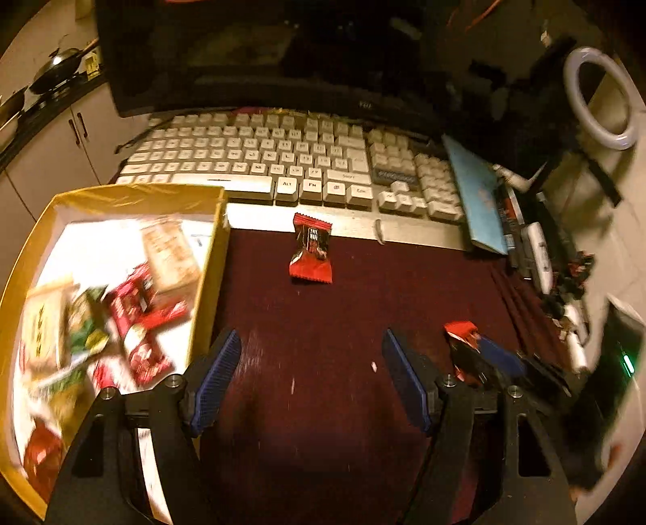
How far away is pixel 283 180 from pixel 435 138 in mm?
243

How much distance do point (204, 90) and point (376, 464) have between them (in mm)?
418

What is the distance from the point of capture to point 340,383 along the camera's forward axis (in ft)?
0.525

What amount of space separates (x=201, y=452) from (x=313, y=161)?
0.914 ft

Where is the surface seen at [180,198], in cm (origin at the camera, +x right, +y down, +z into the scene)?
(-11.8, -5.9, 19.4)

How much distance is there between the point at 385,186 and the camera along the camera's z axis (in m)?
0.262

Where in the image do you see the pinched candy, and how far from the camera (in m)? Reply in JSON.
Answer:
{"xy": [460, 343], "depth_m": 0.170}

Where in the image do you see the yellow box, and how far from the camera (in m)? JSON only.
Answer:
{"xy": [206, 282], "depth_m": 0.149}

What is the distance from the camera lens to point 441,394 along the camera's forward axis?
0.068m

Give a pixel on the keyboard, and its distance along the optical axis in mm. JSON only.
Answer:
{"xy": [263, 161], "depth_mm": 238}

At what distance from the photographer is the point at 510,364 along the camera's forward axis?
0.141 m

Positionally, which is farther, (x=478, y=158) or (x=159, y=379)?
(x=478, y=158)

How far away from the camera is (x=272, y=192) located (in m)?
0.227

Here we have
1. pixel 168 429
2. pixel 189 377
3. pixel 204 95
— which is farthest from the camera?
pixel 204 95

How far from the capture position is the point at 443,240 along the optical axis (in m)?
0.251

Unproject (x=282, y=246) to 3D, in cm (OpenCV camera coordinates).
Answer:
(-2.7, -1.6, 21.7)

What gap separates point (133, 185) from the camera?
0.180 m

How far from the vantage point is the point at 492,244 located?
23.2cm

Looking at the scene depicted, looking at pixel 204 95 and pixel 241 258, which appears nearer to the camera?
pixel 241 258

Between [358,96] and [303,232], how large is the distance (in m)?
0.200
